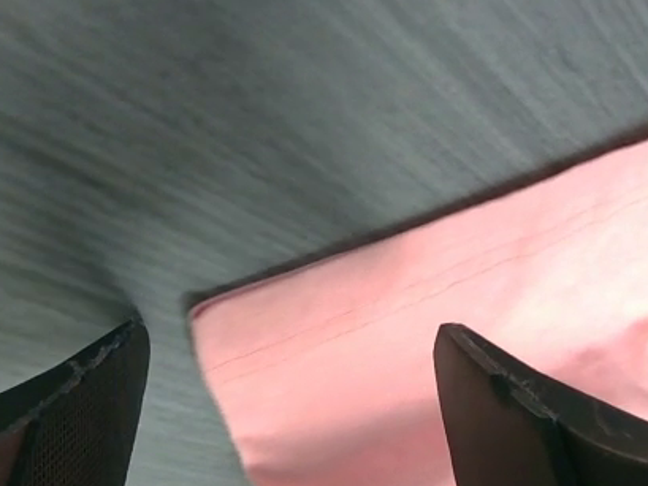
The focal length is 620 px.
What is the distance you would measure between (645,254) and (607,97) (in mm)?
69

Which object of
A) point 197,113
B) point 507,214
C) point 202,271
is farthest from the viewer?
point 507,214

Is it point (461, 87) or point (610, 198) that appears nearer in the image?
point (461, 87)

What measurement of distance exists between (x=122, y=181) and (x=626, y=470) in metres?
0.104

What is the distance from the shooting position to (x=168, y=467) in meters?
0.177

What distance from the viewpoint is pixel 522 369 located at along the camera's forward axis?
11.1 centimetres

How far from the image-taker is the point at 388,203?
16.0 cm

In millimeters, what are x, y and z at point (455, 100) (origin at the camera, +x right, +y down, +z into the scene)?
(32, -34, 152)

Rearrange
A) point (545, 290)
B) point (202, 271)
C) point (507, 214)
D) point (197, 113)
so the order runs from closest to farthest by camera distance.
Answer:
point (197, 113) → point (202, 271) → point (507, 214) → point (545, 290)

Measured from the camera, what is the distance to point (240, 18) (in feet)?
0.398

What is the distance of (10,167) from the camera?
0.118 m

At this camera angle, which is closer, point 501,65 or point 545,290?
point 501,65

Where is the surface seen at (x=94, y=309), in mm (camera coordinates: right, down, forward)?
(-53, 15, 141)

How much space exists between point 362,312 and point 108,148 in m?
0.082

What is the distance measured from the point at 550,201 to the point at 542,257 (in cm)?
2.0

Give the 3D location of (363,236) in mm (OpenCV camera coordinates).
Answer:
(10, -2, 162)

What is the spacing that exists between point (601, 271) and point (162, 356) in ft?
0.476

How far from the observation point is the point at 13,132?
0.115 m

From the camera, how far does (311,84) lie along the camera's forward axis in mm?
135

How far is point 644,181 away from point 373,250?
9.4 cm

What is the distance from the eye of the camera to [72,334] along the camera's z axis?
142mm

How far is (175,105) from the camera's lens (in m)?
0.125
